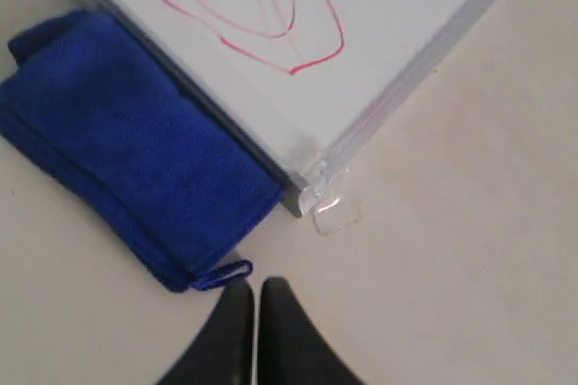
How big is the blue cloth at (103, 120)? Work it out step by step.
Actual span: about 15.7 cm
Opposite edges: (15, 37), (235, 244)
Apparent span = sqrt((235 - 15)^2 + (244 - 37)^2) = 302 px
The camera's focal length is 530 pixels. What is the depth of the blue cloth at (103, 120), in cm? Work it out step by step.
Distance from the camera = focal length * actual span / apparent span = 530 * 15.7 / 302 = 27.6 cm
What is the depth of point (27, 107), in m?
0.271
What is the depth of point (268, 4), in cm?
35.0
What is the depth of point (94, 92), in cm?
27.6
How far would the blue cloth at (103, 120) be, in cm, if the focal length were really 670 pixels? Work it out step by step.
Distance from the camera = focal length * actual span / apparent span = 670 * 15.7 / 302 = 34.8 cm
